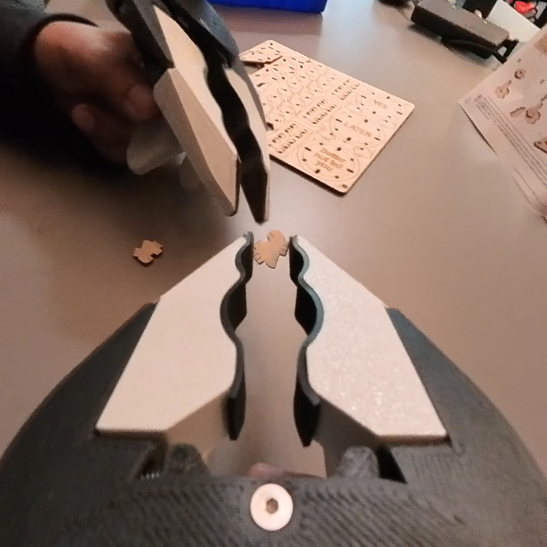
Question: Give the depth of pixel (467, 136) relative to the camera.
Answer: Depth: 13.9 inches.

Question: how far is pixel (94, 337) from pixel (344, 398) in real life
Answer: roughly 5.9 inches

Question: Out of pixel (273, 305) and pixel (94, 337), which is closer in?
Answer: Pixel (94, 337) is closer.

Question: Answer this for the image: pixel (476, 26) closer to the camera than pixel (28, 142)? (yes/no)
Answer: no

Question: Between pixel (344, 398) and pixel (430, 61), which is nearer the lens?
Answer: The nearer one is pixel (344, 398).

